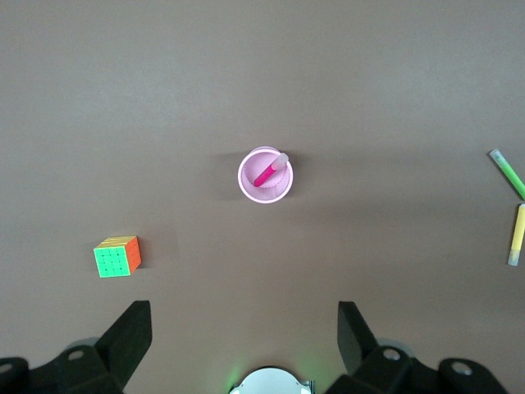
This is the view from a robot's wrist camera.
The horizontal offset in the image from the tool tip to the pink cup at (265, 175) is 1.0 cm to the right.
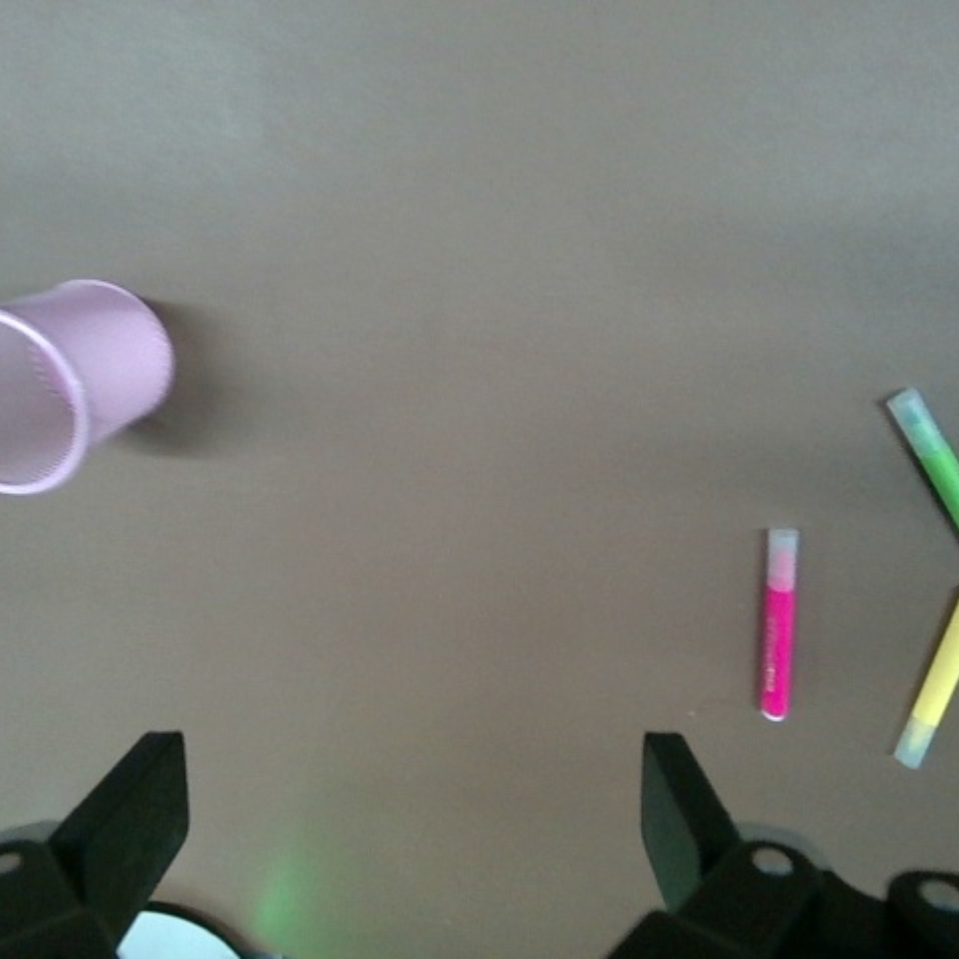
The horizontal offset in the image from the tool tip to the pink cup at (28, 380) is 23.4 cm to the left.
